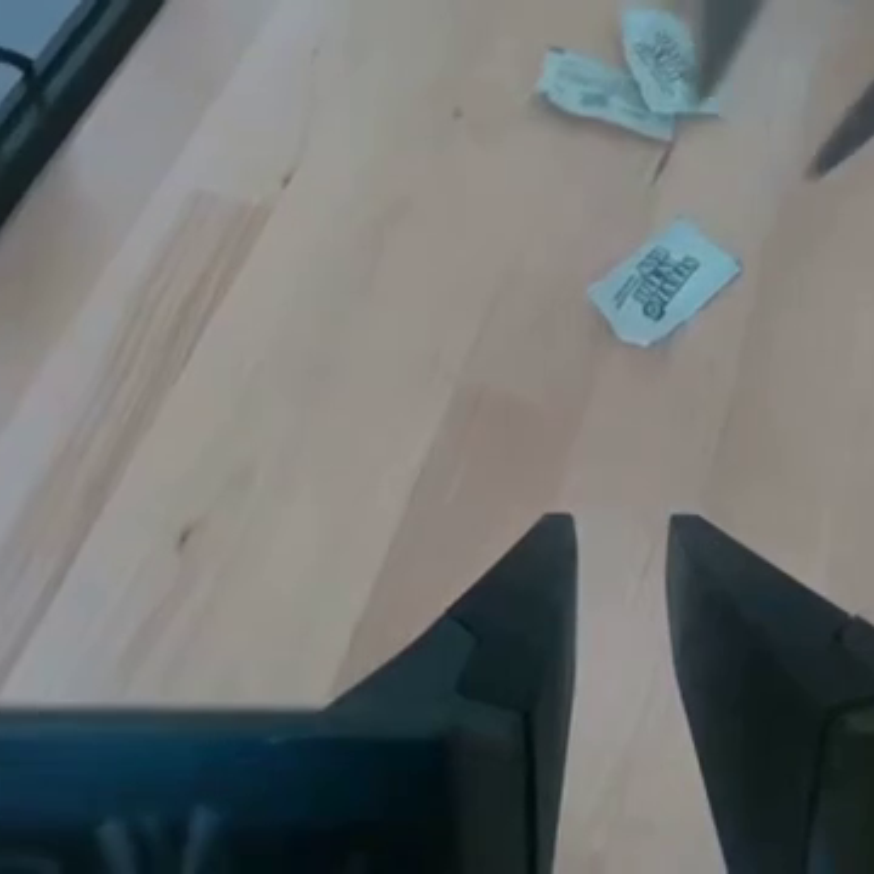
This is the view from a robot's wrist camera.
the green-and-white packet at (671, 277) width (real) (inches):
1.3
